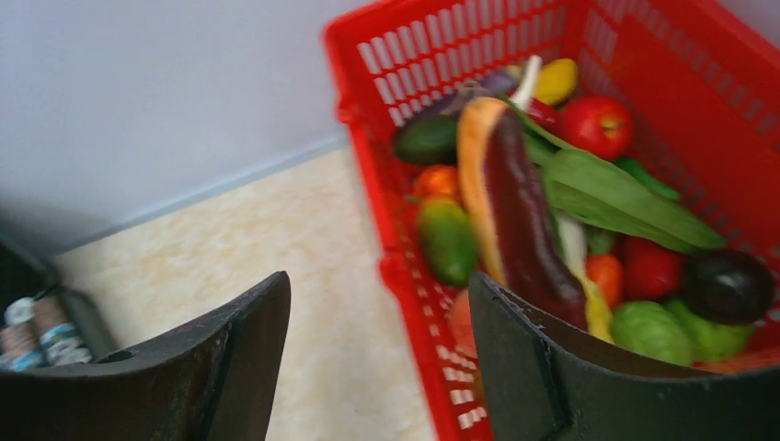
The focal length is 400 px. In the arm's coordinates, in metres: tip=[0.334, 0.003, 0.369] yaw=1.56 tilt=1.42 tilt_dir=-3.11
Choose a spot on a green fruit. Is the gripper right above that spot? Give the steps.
Green fruit: at (448, 241)
Going straight down, the gripper lands at: (434, 353)
Error right in the image ≈ 0.008 m
Error up in the image ≈ 0.113 m
Image right, in the arm's axes = (cos(yaw), sin(yaw)) = (cos(1.56), sin(1.56)) = (0.011, 1.000)
Image up, in the arm's axes = (-sin(yaw), cos(yaw)) = (-1.000, 0.011)
Move = error right * image right + error up * image up = 0.008 * (0.011, 1.000) + 0.113 * (-1.000, 0.011) = (-0.113, 0.009) m
Goal = tip + move = (0.334, 0.003) + (-0.113, 0.009) = (0.221, 0.012) m
Distance to move = sqrt((-0.113)^2 + 0.009^2) = 0.113 m
Lined up (within 0.02 m)? 0.113 >= 0.02, so no
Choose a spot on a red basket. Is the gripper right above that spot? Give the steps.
Red basket: at (667, 54)
Going straight down, the gripper lands at: (434, 353)
Error right in the image ≈ 0.228 m
Error up in the image ≈ 0.262 m
Image right, in the arm's axes = (cos(yaw), sin(yaw)) = (cos(1.56), sin(1.56)) = (0.011, 1.000)
Image up, in the arm's axes = (-sin(yaw), cos(yaw)) = (-1.000, 0.011)
Move = error right * image right + error up * image up = 0.228 * (0.011, 1.000) + 0.262 * (-1.000, 0.011) = (-0.259, 0.231) m
Goal = tip + move = (0.334, 0.003) + (-0.259, 0.231) = (0.075, 0.234) m
Distance to move = sqrt((-0.259)^2 + 0.231^2) = 0.347 m
Lined up (within 0.02 m)? 0.347 >= 0.02, so no
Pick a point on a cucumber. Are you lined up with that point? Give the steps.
Cucumber: at (423, 142)
Going straight down, the gripper lands at: (434, 353)
Error right in the image ≈ -0.013 m
Error up in the image ≈ 0.258 m
Image right, in the arm's axes = (cos(yaw), sin(yaw)) = (cos(1.56), sin(1.56)) = (0.011, 1.000)
Image up, in the arm's axes = (-sin(yaw), cos(yaw)) = (-1.000, 0.011)
Move = error right * image right + error up * image up = -0.013 * (0.011, 1.000) + 0.258 * (-1.000, 0.011) = (-0.258, -0.010) m
Goal = tip + move = (0.334, 0.003) + (-0.258, -0.010) = (0.076, -0.007) m
Distance to move = sqrt((-0.258)^2 + (-0.010)^2) = 0.258 m
Lined up (within 0.02 m)? 0.258 >= 0.02, so no
